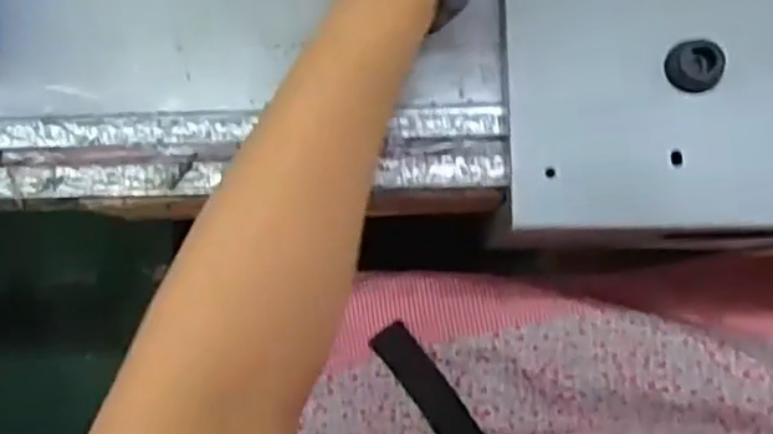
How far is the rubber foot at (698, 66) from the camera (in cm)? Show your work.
Endpoints: (663, 66), (726, 66)
Real size ≈ 2.8 cm
Apparent size = 726 − 663 = 63 px
Focal length ≈ 820 px
Distance from the camera = focal length × real size ÷ apparent size = 820 × 2.8 ÷ 63 = 36.4 cm
